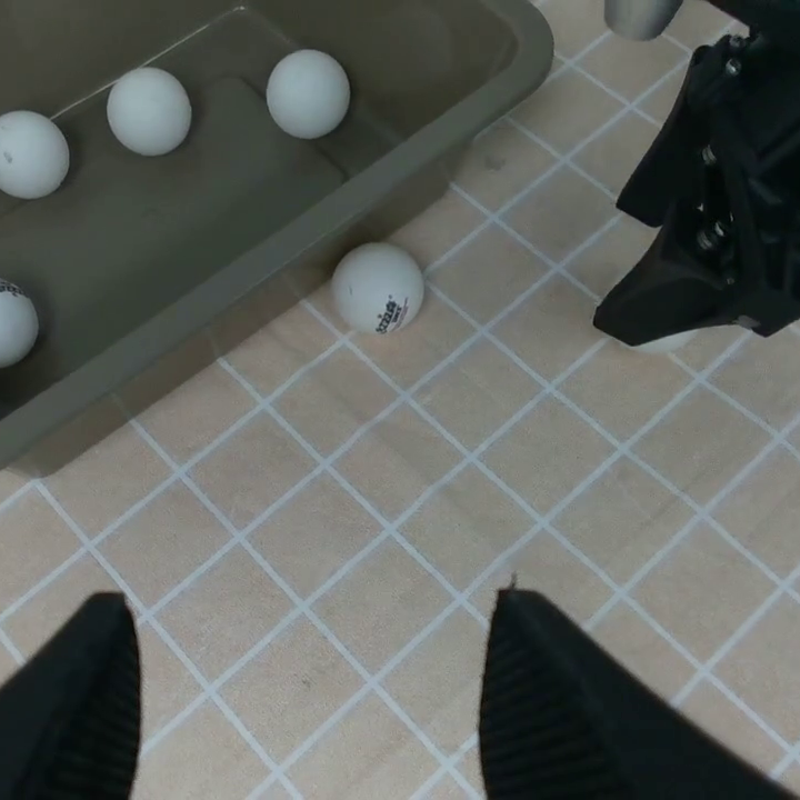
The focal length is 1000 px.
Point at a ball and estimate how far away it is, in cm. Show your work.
Location: (379, 287)
Opposite edges: (332, 288), (423, 288)
Apparent size = 423 - 332 = 91 px
True size ≈ 3.9 cm
Depth = focal length × true size / apparent size = 1000 × 3.9 / 91 = 42.9 cm
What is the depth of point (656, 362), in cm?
43.6
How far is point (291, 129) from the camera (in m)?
0.492
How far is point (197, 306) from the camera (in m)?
0.355
